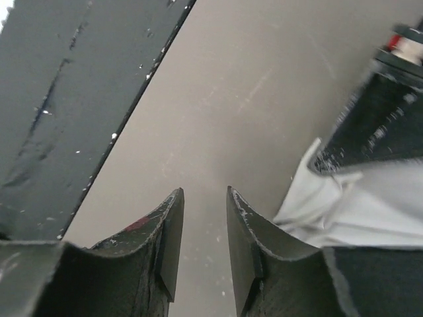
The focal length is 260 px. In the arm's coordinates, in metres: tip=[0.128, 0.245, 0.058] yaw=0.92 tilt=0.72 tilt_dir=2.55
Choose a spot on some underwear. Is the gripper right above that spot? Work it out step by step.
Underwear: pixel (356, 204)
Going straight down, the gripper lands at: (209, 176)
Gap right in the picture ~ 0.112 m
Gap up in the picture ~ -0.019 m
Picture right, in the arm's axes = (cos(yaw), sin(yaw)) = (cos(0.92), sin(0.92)) = (0.606, 0.796)
Picture up, in the arm's axes = (-sin(yaw), cos(yaw)) = (-0.796, 0.606)
Move = gap right * picture right + gap up * picture up = 0.112 * (0.606, 0.796) + (-0.019) * (-0.796, 0.606) = (0.083, 0.078) m
Goal = tip + move = (0.128, 0.245) + (0.083, 0.078) = (0.211, 0.323) m
Length of the move = sqrt(0.083**2 + 0.078**2) = 0.114 m
Lined up (within 0.02 m)? 0.114 >= 0.02, so no
